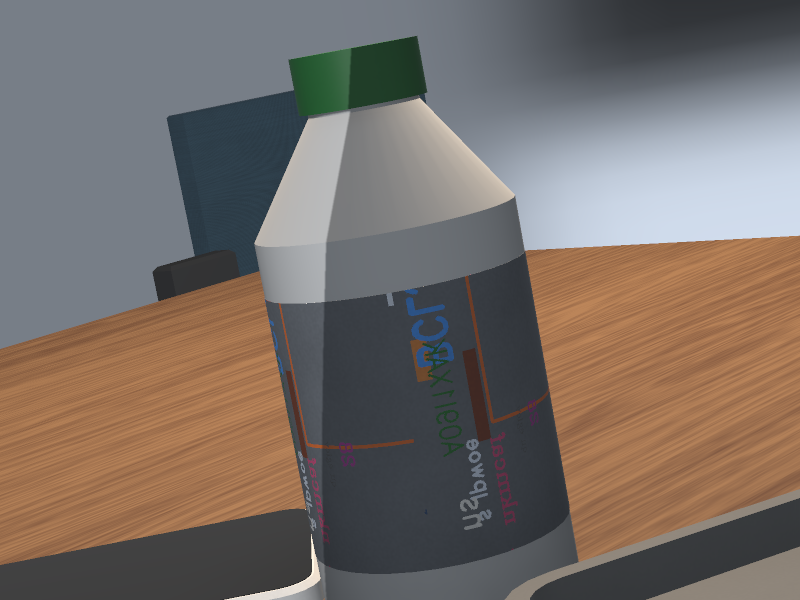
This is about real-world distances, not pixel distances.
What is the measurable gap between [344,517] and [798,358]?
0.25 m

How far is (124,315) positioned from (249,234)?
2337 mm

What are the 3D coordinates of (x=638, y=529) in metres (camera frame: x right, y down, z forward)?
(0.060, 0.057, 0.428)

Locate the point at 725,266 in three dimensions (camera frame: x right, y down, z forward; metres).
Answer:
(0.150, -0.015, 0.788)

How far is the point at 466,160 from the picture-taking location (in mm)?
384

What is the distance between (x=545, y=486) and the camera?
0.39 metres

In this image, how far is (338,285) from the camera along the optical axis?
1.215 ft

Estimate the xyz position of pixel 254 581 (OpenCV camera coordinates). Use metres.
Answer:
(-0.035, 0.069, 0.416)

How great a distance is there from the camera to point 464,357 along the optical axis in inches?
14.69

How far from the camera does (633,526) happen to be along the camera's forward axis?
1.415ft

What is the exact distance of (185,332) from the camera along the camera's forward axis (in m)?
0.89

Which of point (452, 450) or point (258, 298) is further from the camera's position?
point (258, 298)

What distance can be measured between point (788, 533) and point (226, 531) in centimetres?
15.8

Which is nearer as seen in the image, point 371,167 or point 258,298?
point 371,167

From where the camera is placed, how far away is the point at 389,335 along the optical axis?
37.0 centimetres

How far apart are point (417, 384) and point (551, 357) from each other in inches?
11.45

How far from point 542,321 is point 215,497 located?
0.776ft

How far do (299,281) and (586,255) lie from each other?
54.0 cm

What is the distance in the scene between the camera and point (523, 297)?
38.7 centimetres

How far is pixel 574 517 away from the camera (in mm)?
448
